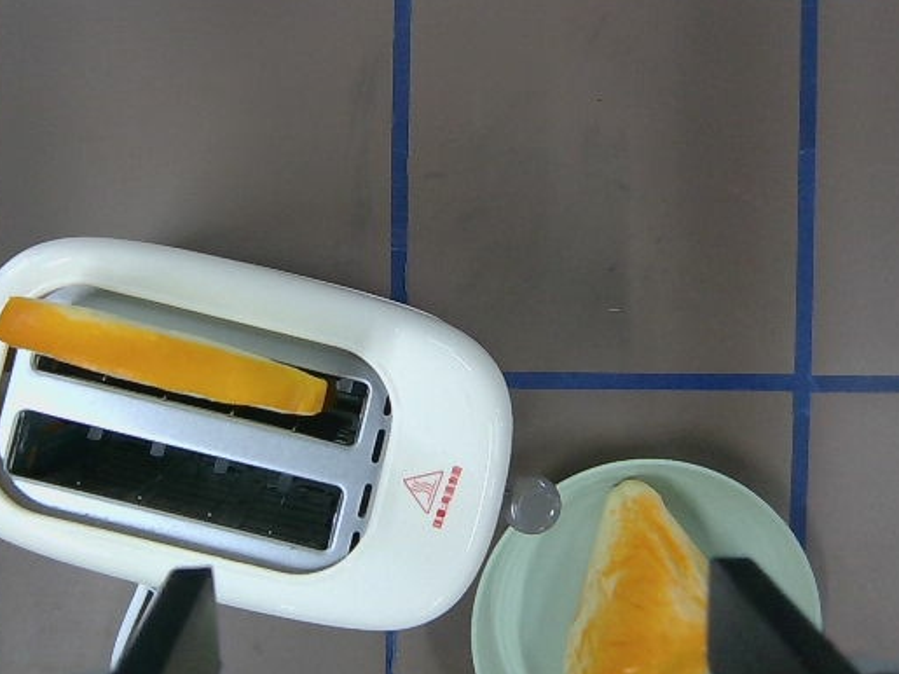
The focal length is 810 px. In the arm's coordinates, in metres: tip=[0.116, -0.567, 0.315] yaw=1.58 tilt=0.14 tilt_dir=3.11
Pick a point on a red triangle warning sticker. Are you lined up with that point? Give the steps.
Red triangle warning sticker: at (428, 486)
Where the gripper would land: (427, 448)
Error right in the picture ≈ 0.000 m
Error up in the picture ≈ -0.015 m
Picture right, in the arm's axes = (cos(yaw), sin(yaw)) = (cos(1.58), sin(1.58)) = (-0.009, 1.000)
Picture up, in the arm's axes = (-sin(yaw), cos(yaw)) = (-1.000, -0.009)
Move = error right × picture right + error up × picture up = 0.000 × (-0.009, 1.000) + (-0.015) × (-1.000, -0.009) = (0.015, 0.000) m
Target = tip + move = (0.116, -0.567) + (0.015, 0.000) = (0.131, -0.567) m
Distance to move = √(0.015² + 0.000²) = 0.015 m
Lined up (within 0.02 m)? 0.015 < 0.02, so yes
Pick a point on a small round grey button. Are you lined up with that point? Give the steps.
Small round grey button: at (531, 505)
Where the gripper would land: (427, 448)
Error right in the picture ≈ 0.044 m
Error up in the picture ≈ -0.028 m
Picture right, in the arm's axes = (cos(yaw), sin(yaw)) = (cos(1.58), sin(1.58)) = (-0.009, 1.000)
Picture up, in the arm's axes = (-sin(yaw), cos(yaw)) = (-1.000, -0.009)
Move = error right × picture right + error up × picture up = 0.044 × (-0.009, 1.000) + (-0.028) × (-1.000, -0.009) = (0.028, 0.044) m
Target = tip + move = (0.116, -0.567) + (0.028, 0.044) = (0.144, -0.523) m
Distance to move = √(0.028² + 0.044²) = 0.052 m
Lined up (within 0.02 m)? 0.052 ≥ 0.02, so no
